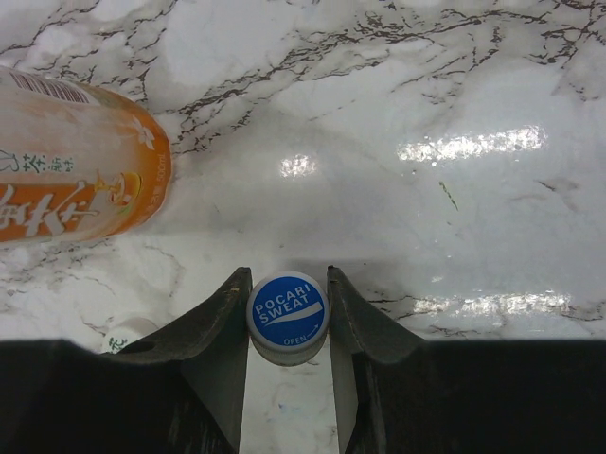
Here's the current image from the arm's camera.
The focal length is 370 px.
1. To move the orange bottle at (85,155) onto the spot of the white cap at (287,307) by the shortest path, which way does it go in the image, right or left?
right
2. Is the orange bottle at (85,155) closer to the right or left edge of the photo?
left
